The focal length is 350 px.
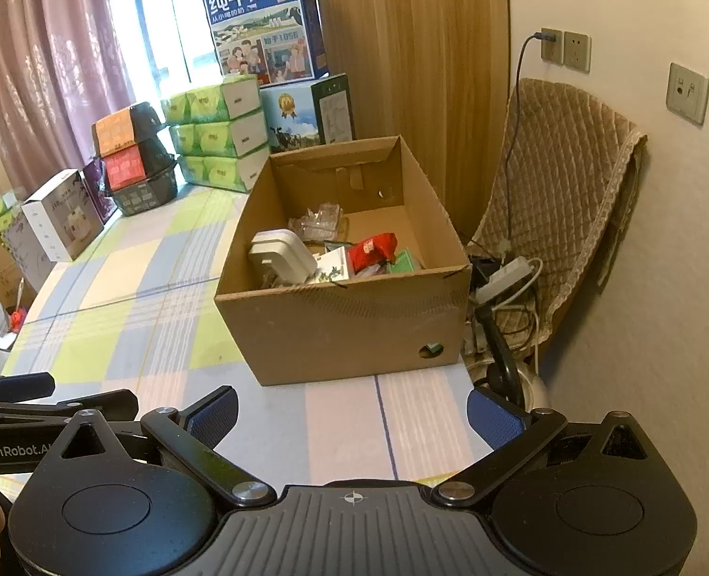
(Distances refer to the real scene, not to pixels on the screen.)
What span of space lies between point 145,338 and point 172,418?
43.7cm

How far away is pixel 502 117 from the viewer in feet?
2.875

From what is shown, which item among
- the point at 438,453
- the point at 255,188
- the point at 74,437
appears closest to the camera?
the point at 74,437

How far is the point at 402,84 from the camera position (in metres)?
0.781

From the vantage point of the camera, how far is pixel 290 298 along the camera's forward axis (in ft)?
0.913

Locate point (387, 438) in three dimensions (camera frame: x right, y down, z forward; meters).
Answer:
(0.031, 0.138, 0.304)

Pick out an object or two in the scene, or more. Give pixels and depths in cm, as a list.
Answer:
- open cardboard box (349, 323): 30.2 cm
- power strip (504, 281): 77.8 cm
- checked tablecloth (133, 309): 49.0 cm
- white adapter (284, 260): 35.8 cm
- white card (333, 267): 39.0 cm
- red packet (373, 250): 40.4 cm

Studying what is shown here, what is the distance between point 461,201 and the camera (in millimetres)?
1047

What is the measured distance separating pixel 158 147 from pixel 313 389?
0.688 meters

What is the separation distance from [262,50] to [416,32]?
0.377 m

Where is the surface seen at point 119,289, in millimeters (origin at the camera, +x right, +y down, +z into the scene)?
(-424, -2, 536)

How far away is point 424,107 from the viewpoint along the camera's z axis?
830 mm

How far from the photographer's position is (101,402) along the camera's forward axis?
142 millimetres

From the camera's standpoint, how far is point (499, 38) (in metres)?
0.714

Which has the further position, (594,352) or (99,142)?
(594,352)

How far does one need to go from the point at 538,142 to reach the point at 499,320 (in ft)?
1.439

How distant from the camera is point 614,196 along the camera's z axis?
498mm

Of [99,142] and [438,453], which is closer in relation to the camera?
[438,453]
